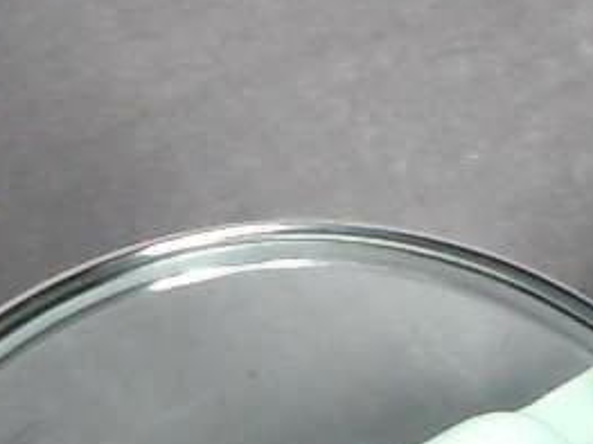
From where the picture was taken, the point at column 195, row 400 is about 393 mm away.
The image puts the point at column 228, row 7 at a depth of 549 mm.
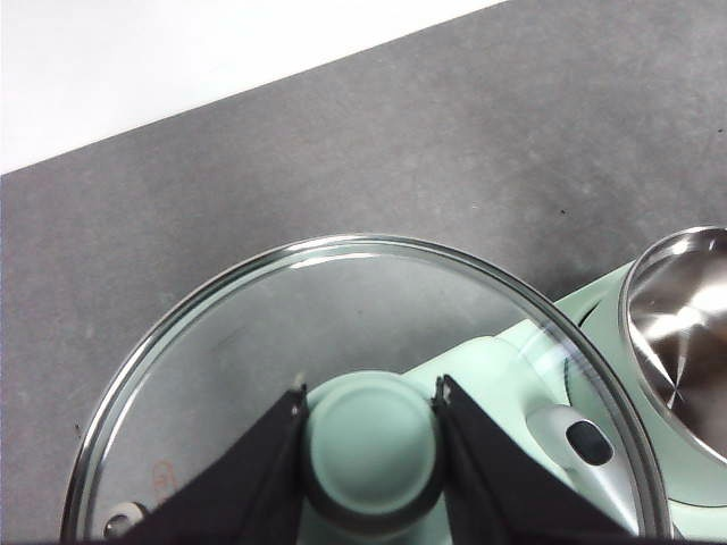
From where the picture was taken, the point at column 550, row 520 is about 69 mm away.
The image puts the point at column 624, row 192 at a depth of 515 mm.
